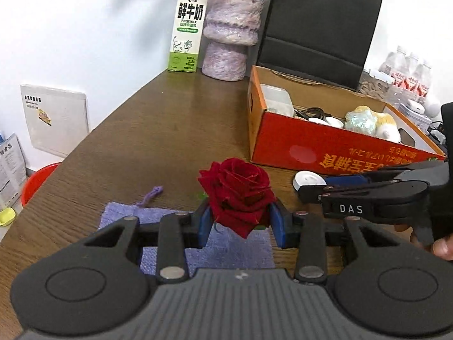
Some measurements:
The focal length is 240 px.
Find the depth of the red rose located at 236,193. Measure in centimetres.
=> 12.4
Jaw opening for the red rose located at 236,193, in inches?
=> 1.4
